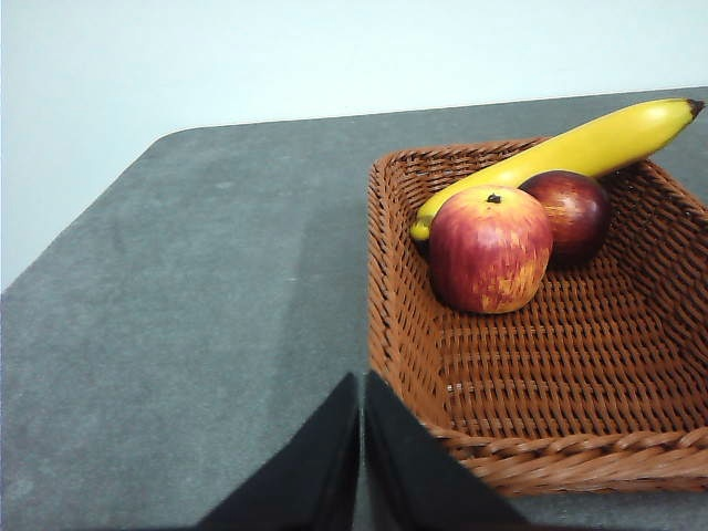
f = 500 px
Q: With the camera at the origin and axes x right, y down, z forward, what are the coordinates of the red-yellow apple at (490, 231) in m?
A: (0.069, -0.019, 0.270)
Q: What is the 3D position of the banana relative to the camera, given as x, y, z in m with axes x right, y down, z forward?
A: (0.169, -0.083, 0.327)
